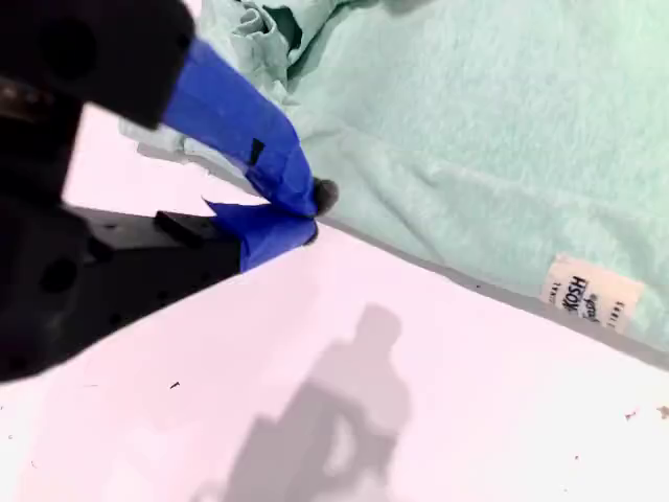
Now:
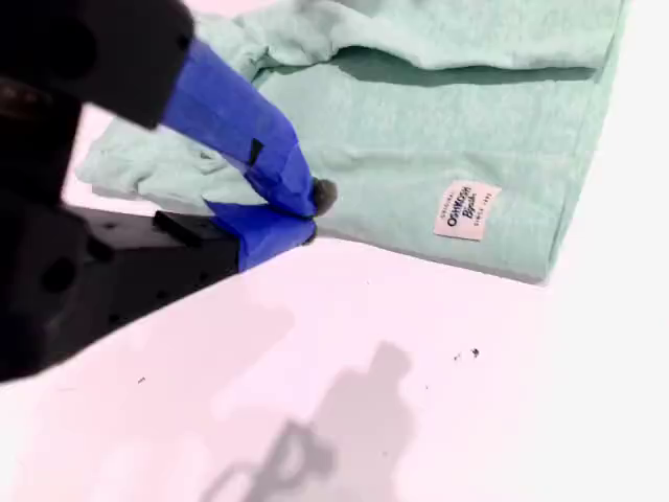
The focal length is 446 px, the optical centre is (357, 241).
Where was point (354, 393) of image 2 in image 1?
[469, 479]
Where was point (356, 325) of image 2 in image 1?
[477, 374]
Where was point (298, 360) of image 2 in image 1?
[382, 410]
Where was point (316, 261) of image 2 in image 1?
[419, 275]
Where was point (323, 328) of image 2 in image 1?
[423, 370]
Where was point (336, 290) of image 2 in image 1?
[446, 317]
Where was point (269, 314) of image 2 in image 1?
[346, 338]
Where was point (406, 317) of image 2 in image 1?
[564, 374]
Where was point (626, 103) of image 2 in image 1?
out of view
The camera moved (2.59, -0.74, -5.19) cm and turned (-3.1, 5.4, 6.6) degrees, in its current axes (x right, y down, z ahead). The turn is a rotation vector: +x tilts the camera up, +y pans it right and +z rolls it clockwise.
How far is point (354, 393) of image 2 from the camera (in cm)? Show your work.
Same point in image 1: (469, 479)
Lens distortion: too large to triangulate
Estimated depth: about 17.8 cm
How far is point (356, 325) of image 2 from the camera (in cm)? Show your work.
Same point in image 1: (477, 374)
Lens distortion: too large to triangulate
Estimated depth: about 18.5 cm
